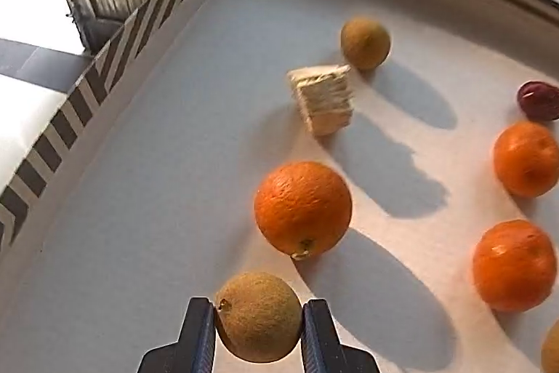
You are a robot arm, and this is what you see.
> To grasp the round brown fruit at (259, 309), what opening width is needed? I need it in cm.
2.2
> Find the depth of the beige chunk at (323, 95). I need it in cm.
16.1
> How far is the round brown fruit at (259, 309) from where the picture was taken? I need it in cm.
11.1
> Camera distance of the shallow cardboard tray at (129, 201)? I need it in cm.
16.8
